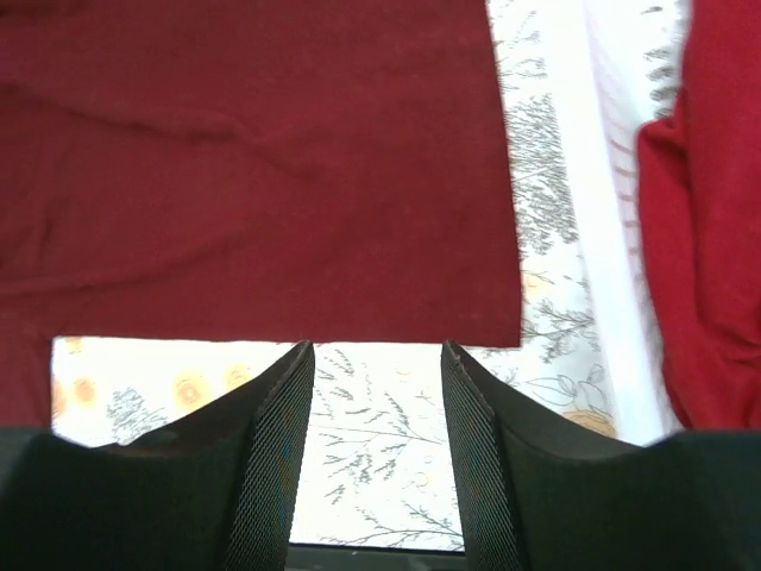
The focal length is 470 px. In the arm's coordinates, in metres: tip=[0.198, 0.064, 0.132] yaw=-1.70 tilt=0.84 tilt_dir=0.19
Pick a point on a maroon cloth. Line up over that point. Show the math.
Maroon cloth: at (702, 154)
Spot straight below the gripper: (450, 306)
Offset right in the image: about 0.107 m
Offset up in the image: about 0.070 m
Image right, in the arm's axes = (cos(yaw), sin(yaw)) = (cos(-1.70), sin(-1.70)) = (-0.129, -0.992)
Image up, in the arm's axes = (-sin(yaw), cos(yaw)) = (0.992, -0.129)
Move = offset right * image right + offset up * image up = 0.107 * (-0.129, -0.992) + 0.070 * (0.992, -0.129) = (0.056, -0.115) m
Goal = tip + move = (0.198, 0.064) + (0.056, -0.115) = (0.254, -0.051) m
Distance to move = sqrt(0.056^2 + (-0.115)^2) = 0.128 m
Lined up already (within 0.02 m)? 0.128 >= 0.02, so no
